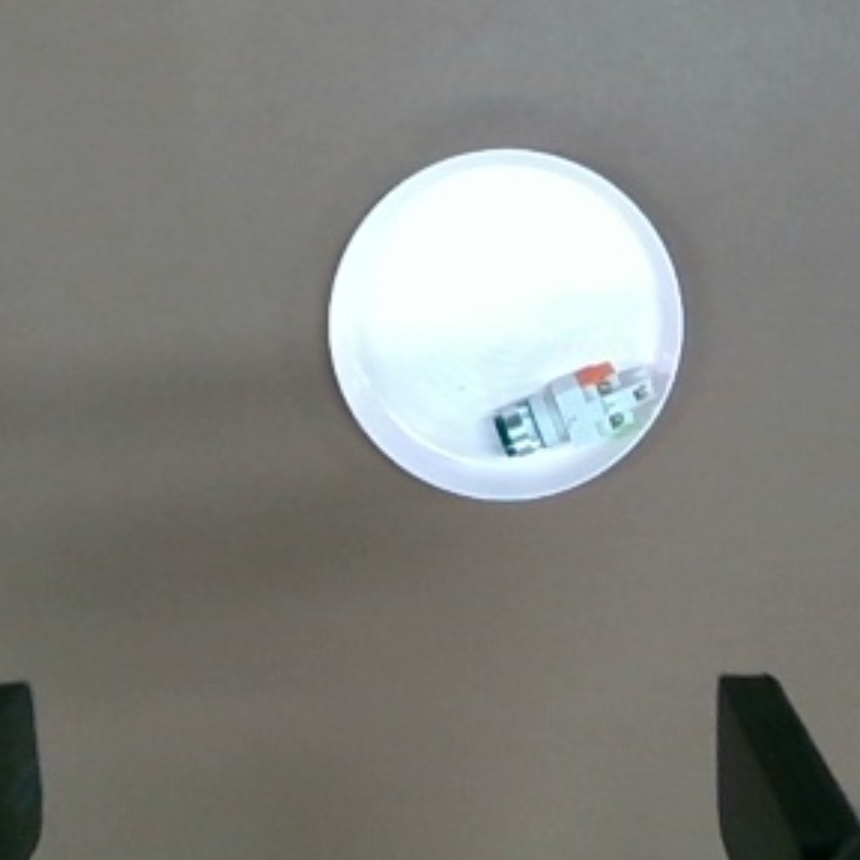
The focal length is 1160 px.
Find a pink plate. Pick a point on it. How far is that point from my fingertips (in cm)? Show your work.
Where the fingertips would meet: pixel (378, 700), depth ~ 16.4 cm
Pink plate: pixel (464, 309), depth ~ 61.9 cm
Ahead = object depth - fingertip depth = 61.9 - 16.4 = 45.5 cm
Right of the fingertips ~ 1.6 cm
Down from the fingertips ~ -4.4 cm
Total distance = sqrt(ahead**2 + right**2 + down**2) = sqrt(45.5**2 + 1.6**2 + (-4.4)**2) = 45.7 cm
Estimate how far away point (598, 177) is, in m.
0.600
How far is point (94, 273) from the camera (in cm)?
62.5
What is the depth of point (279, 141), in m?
0.617
